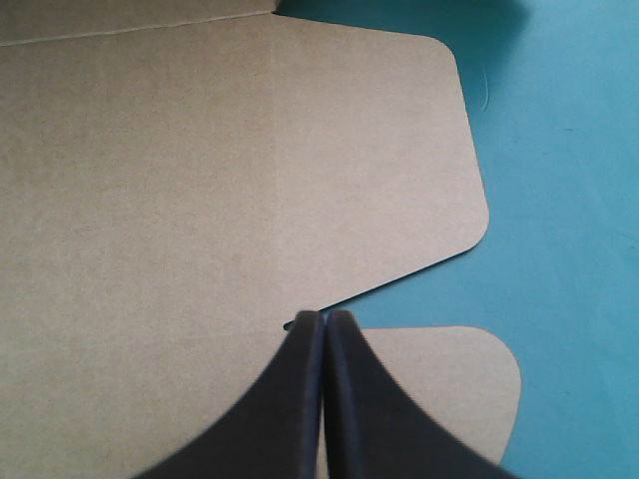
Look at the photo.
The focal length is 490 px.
### Work out which of the surface at (305,408) and the surface at (612,324) is closer to the camera. Answer in a sentence.
Of the two, the surface at (305,408) and the surface at (612,324), the one nearest the camera is the surface at (305,408).

### Tell me the distance between the camera and the surface at (516,363). Answer in a sentence.
The z-distance from the camera to the surface at (516,363) is 0.204 metres.

### From this vantage point, how far off is the surface at (387,239)? Answer in a sentence.
In camera coordinates, the surface at (387,239) has a depth of 0.229 metres.

### How much is the distance from the surface at (387,239) to the surface at (516,363)? Answer in a sentence.
From the surface at (387,239) to the surface at (516,363) it is 0.074 metres.

### Calculate the distance from the surface at (144,50) to the surface at (305,408). Answer in a sentence.
The vector from the surface at (144,50) to the surface at (305,408) has a length of 0.251 metres.

### Does the camera see the surface at (31,265) from a shorter distance than the surface at (144,50)? Answer yes or no.
Yes

